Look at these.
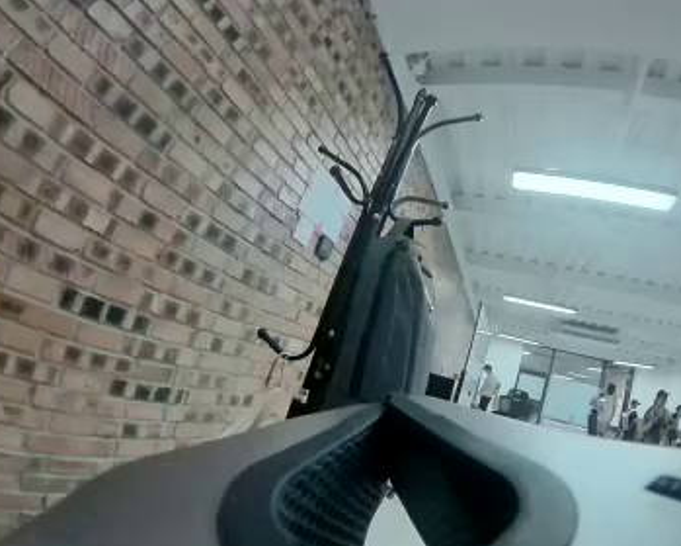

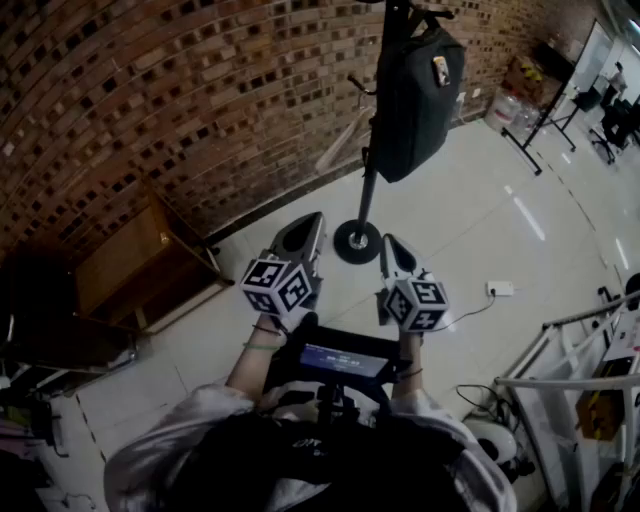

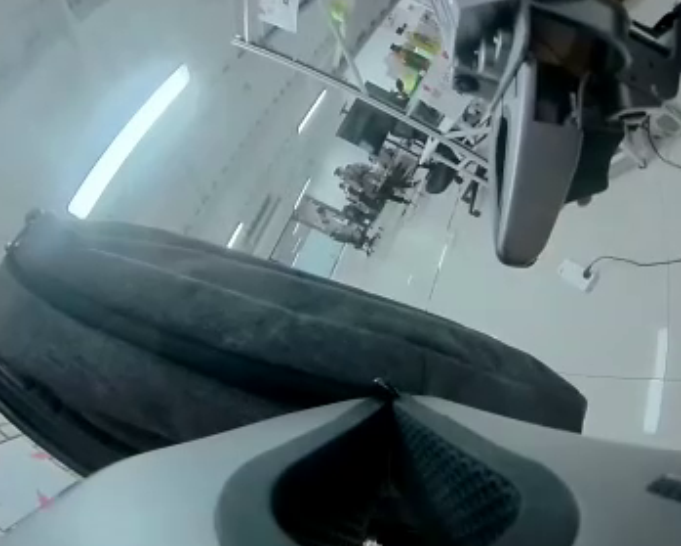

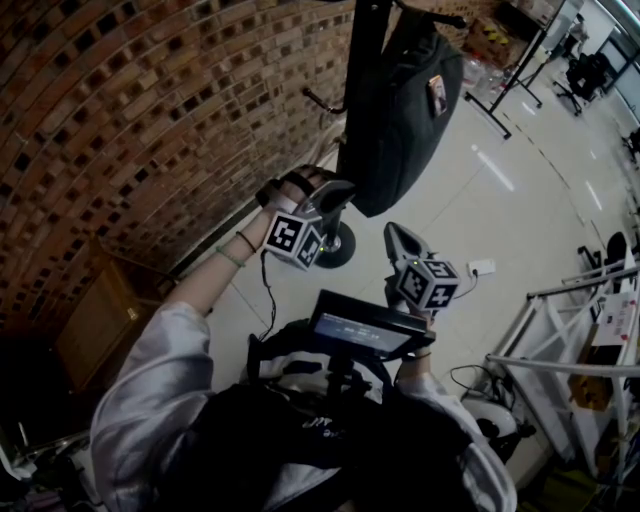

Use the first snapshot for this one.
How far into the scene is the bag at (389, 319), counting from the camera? 390mm.
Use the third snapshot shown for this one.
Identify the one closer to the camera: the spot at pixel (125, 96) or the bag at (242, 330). The bag at (242, 330).
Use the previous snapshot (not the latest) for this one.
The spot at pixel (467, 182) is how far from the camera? 2425mm.
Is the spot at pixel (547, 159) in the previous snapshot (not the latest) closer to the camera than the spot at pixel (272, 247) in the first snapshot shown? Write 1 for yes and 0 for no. 1
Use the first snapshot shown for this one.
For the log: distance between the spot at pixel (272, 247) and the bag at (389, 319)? 714mm.
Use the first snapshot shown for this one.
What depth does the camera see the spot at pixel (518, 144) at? 1920mm.
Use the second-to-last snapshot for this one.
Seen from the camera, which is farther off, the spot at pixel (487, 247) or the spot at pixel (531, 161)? The spot at pixel (487, 247).
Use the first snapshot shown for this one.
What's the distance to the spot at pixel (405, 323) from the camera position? 400mm.
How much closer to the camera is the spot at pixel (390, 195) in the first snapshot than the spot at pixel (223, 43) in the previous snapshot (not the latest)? 1780mm.
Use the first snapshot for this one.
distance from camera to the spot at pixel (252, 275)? 977mm.
